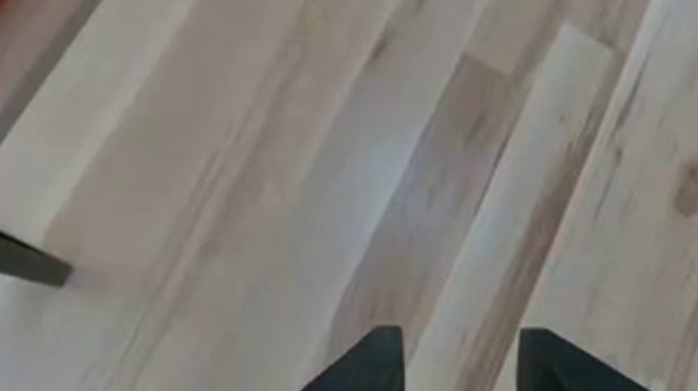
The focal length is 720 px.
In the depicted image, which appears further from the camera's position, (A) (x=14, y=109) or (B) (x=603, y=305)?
(B) (x=603, y=305)

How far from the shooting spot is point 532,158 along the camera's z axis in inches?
15.45

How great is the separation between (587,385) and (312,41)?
33.0cm

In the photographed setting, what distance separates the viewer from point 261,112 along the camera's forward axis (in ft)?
1.228

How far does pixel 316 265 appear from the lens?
357 millimetres

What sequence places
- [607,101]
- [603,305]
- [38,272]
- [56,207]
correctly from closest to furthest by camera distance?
[38,272], [56,207], [603,305], [607,101]

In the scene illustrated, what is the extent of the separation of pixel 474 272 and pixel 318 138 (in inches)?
4.16

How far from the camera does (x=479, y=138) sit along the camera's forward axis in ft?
1.281

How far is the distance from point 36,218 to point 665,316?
0.324 metres

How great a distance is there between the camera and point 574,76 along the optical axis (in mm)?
411

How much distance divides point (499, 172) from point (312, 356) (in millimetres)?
140

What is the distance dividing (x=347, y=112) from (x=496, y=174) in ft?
0.284

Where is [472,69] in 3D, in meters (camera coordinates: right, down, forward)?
(0.069, -0.070, 0.401)

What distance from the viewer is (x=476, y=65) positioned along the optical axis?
40.2cm

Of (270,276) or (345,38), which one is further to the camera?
(345,38)

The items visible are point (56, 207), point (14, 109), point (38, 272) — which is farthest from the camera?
point (56, 207)

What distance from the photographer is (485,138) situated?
0.391 metres

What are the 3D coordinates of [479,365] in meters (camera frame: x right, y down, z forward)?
(0.066, 0.086, 0.356)

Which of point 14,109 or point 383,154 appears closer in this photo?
point 14,109

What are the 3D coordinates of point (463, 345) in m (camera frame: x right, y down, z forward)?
(0.058, 0.076, 0.358)

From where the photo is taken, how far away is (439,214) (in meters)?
0.375

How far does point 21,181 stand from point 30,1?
15.5 centimetres

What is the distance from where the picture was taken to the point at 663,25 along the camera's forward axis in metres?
0.432
